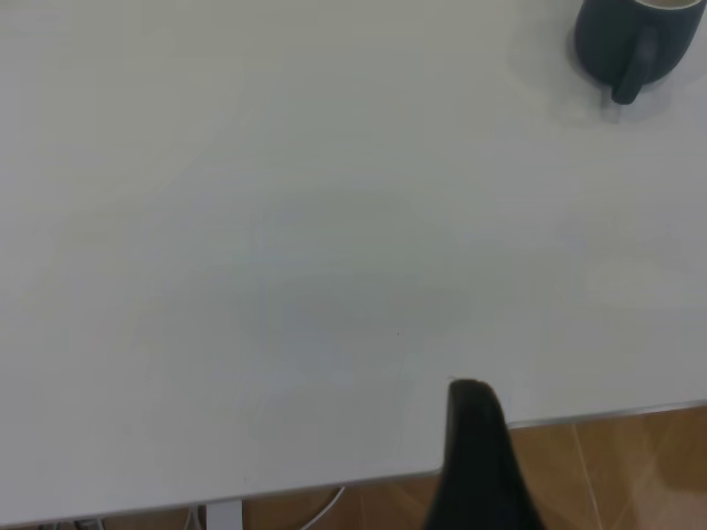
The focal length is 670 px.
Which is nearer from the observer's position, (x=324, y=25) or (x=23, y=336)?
(x=23, y=336)

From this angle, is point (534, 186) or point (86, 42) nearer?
point (534, 186)

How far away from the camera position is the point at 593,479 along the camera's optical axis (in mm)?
1232

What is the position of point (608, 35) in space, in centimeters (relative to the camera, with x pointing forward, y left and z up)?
(50.2, -18.1, 17.5)

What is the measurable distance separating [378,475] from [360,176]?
0.222 m

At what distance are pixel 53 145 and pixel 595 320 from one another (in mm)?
428

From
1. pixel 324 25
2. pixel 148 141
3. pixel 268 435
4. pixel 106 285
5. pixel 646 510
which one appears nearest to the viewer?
pixel 268 435

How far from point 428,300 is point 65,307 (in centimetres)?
25.4

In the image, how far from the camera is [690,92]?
0.551 meters

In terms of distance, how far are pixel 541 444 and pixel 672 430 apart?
248 mm

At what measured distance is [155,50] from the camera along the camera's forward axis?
0.571 meters

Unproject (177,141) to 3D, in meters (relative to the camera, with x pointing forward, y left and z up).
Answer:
(0.533, 0.144, 0.103)

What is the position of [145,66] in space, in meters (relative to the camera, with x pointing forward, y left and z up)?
(0.564, 0.178, 0.171)

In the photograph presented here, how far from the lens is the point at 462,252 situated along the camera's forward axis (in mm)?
493

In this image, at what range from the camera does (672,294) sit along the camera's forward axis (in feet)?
1.571

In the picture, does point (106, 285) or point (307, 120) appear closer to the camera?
point (106, 285)

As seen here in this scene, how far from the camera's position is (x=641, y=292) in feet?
1.573

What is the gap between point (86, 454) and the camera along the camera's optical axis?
0.438 metres

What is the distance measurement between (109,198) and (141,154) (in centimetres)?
4.4

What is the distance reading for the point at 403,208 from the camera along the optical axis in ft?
1.668

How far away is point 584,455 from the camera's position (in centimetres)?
124.9

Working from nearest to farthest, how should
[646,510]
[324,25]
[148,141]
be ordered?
[148,141], [324,25], [646,510]

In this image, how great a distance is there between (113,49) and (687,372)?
509 mm
